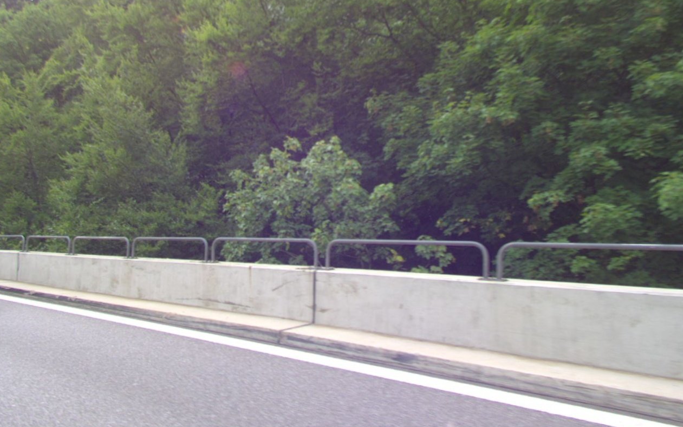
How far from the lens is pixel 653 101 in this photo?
9.30m

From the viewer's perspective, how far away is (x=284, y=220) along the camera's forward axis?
39.7 ft

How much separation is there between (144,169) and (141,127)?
2.18 meters

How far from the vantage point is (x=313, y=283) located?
716 centimetres

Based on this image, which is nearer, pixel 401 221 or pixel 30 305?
pixel 30 305

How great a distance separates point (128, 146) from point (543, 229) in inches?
406

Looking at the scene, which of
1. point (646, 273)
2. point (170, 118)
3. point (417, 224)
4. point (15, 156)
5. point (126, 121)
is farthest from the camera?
point (15, 156)

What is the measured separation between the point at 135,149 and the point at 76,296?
5.16 meters

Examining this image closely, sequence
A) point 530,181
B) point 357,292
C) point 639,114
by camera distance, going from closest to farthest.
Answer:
1. point 357,292
2. point 639,114
3. point 530,181

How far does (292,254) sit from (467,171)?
4.91 m

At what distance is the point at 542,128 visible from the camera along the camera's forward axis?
9.24 meters

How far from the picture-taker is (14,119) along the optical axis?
74.2 ft

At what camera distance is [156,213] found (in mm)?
12707

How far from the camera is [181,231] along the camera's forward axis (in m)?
13.3

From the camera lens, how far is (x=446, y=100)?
1014cm

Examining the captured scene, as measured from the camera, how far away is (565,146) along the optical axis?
1016 centimetres

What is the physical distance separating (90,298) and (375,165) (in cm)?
661

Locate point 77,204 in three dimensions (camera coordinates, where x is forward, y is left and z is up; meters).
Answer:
(17.22, 8.73, 0.30)

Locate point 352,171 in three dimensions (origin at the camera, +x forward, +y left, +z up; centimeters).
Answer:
(919, -17, 69)

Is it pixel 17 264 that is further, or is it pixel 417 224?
pixel 17 264

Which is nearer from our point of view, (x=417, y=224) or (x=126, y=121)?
(x=417, y=224)

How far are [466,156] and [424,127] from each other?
2803 mm

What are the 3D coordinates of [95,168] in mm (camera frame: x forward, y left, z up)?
(16856, 7920, 1417)
